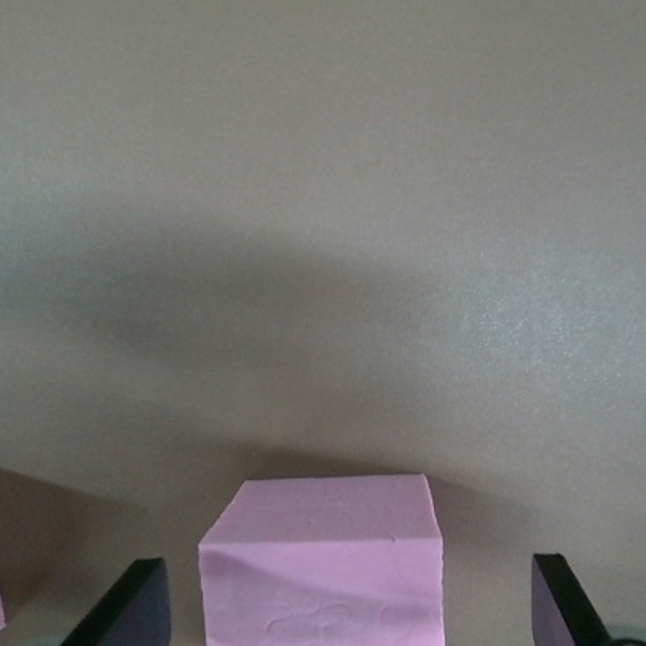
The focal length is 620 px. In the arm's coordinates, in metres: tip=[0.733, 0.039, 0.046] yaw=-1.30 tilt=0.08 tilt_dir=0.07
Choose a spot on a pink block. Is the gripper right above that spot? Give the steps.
Pink block: at (321, 570)
Going straight down, the gripper lands at: (350, 567)
Error right in the picture ~ -0.007 m
Error up in the picture ~ 0.005 m
Picture right, in the arm's axes = (cos(yaw), sin(yaw)) = (cos(-1.30), sin(-1.30)) = (0.267, -0.964)
Picture up, in the arm's axes = (-sin(yaw), cos(yaw)) = (0.964, 0.267)
Move = error right * picture right + error up * picture up = -0.007 * (0.267, -0.964) + 0.005 * (0.964, 0.267) = (0.003, 0.008) m
Goal = tip + move = (0.733, 0.039) + (0.003, 0.008) = (0.736, 0.047) m
Length of the move = sqrt(0.003**2 + 0.008**2) = 0.009 m
Lined up (within 0.02 m)? 0.009 < 0.02, so yes
